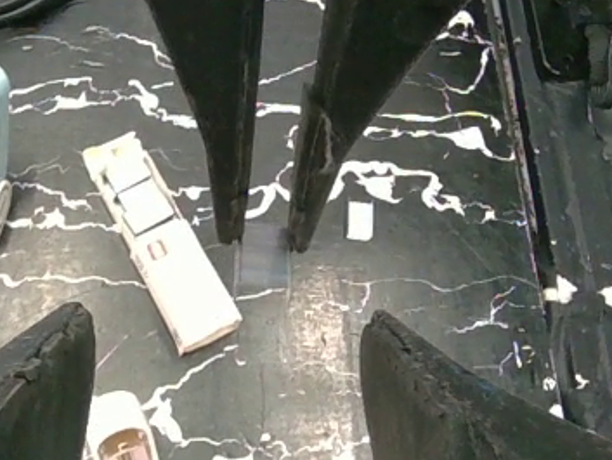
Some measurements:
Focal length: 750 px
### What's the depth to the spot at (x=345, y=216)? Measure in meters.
0.386 m.

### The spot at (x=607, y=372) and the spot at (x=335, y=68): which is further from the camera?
The spot at (x=607, y=372).

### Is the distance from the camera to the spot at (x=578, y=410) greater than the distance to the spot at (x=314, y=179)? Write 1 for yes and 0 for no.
1

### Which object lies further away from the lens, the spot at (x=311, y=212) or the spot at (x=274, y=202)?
The spot at (x=274, y=202).

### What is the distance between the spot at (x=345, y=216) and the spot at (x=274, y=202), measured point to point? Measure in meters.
0.037 m.

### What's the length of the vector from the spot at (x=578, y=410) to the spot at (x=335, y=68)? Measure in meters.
0.302 m.

